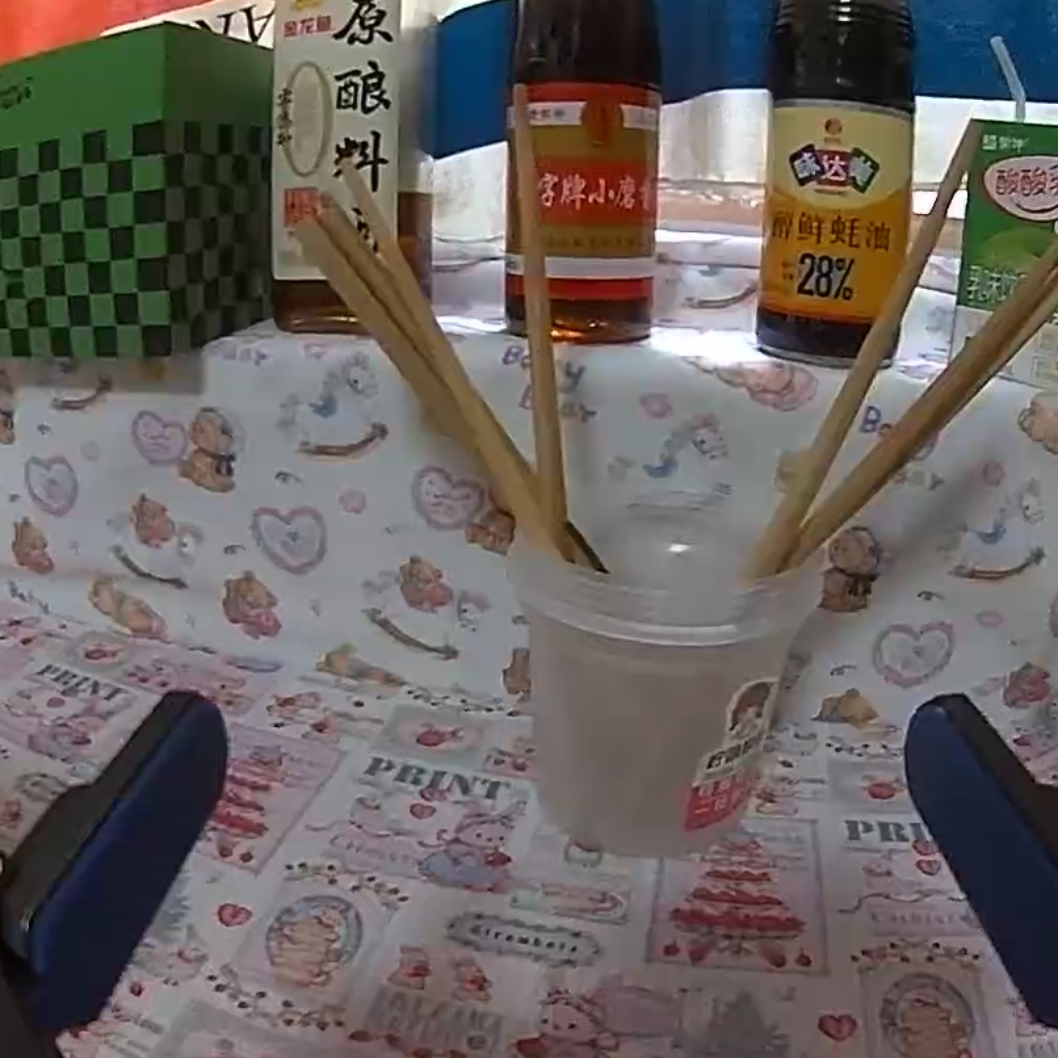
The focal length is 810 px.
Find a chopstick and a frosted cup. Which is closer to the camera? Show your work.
Chopstick: pixel (1044, 286), depth ≈ 18.4 cm
Frosted cup: pixel (656, 659), depth ≈ 20.8 cm
Comparison: 18.4 < 20.8
Answer: chopstick
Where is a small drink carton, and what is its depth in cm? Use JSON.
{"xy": [1044, 180], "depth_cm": 26.3}
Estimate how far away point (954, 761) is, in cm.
9.1
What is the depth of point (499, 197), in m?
0.34
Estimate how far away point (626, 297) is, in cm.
31.1
